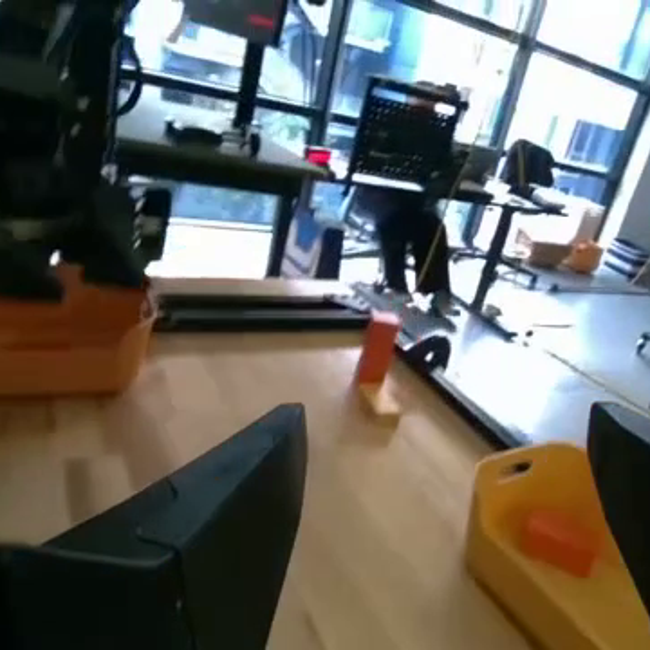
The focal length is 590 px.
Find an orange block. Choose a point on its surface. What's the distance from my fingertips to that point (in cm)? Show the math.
Where the fingertips would meet: pixel (457, 426), depth ≈ 10.9 cm
Orange block: pixel (558, 542), depth ≈ 48.2 cm
Ahead = object depth − fingertip depth = 48.2 − 10.9 = 37.3 cm
Right of the fingertips ≈ 12.0 cm
Down from the fingertips ≈ 15.9 cm
Distance = √(ahead² + right² + down²) = √(37.3² + 12.0² + 15.9²) = 42.3 cm
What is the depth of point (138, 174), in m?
0.98
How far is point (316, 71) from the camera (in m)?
3.72
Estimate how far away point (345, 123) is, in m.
3.92
